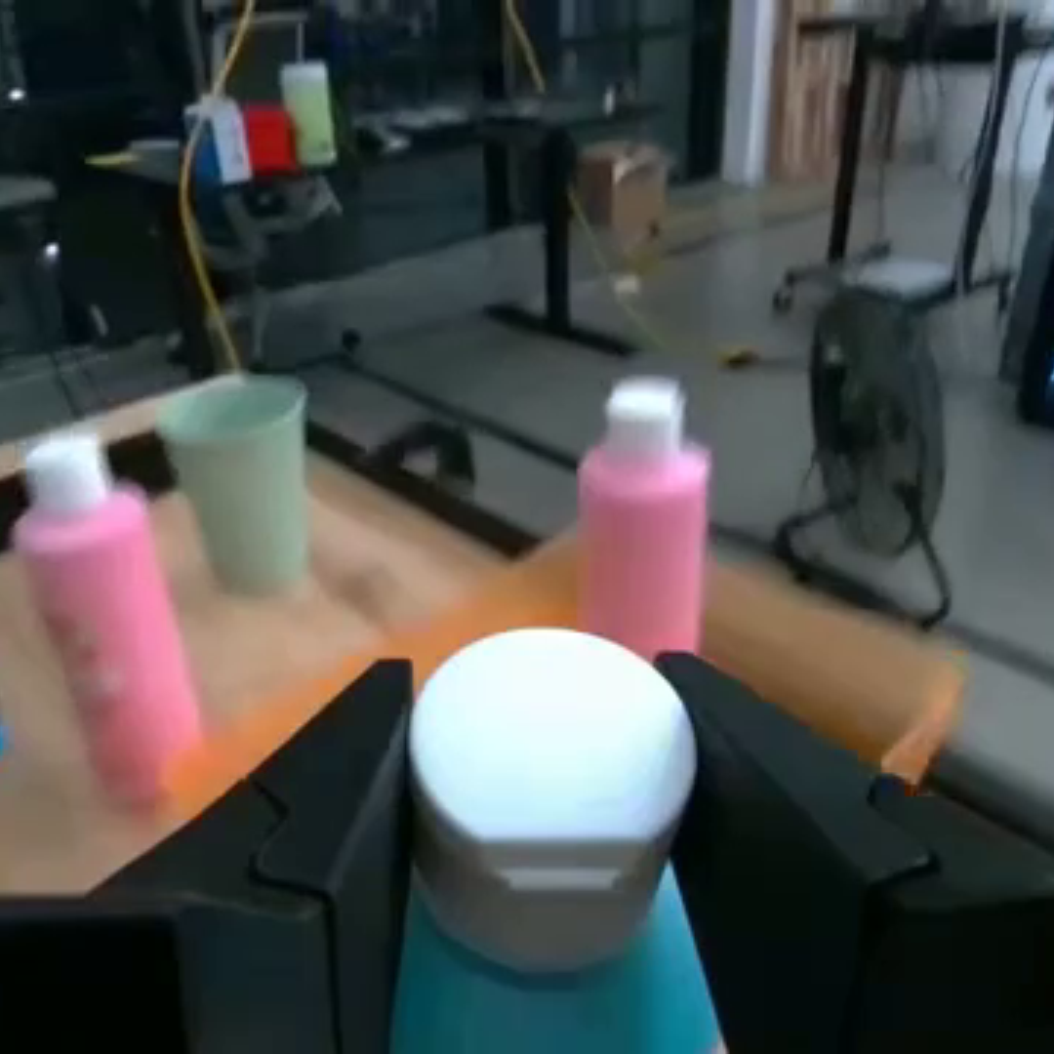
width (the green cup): 7cm
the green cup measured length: 12cm
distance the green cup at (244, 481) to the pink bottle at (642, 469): 24cm
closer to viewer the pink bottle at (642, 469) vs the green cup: The pink bottle
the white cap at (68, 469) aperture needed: 3cm
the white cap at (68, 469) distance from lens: 35cm
